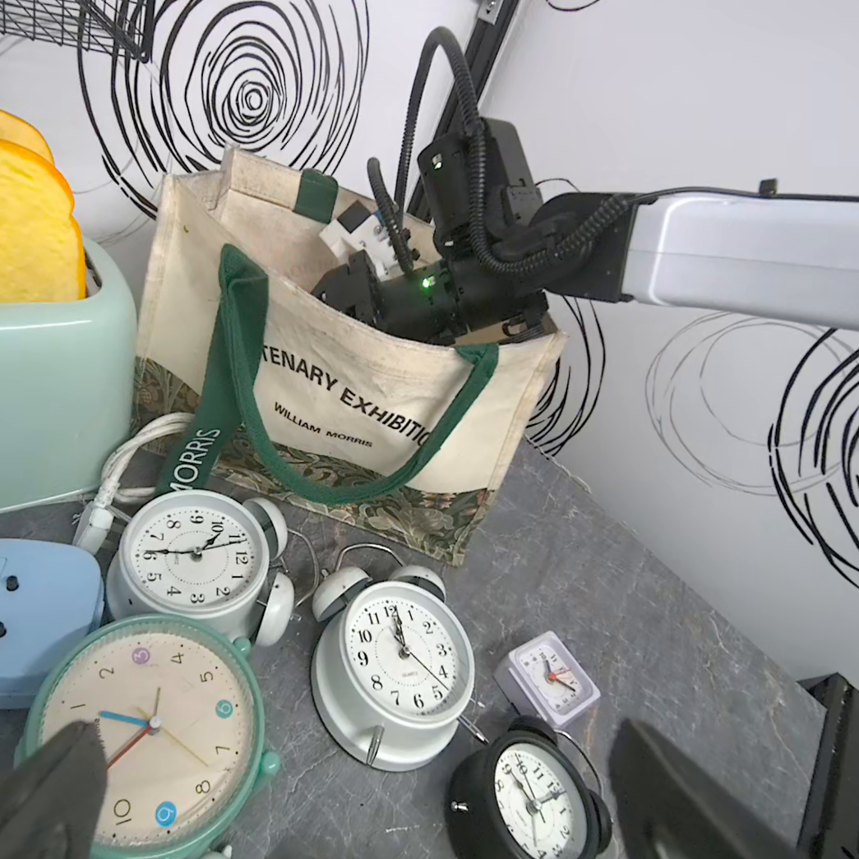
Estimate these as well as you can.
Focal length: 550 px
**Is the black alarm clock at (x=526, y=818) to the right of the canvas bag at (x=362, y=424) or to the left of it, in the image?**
right

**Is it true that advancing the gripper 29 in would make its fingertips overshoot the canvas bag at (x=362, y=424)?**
Yes.

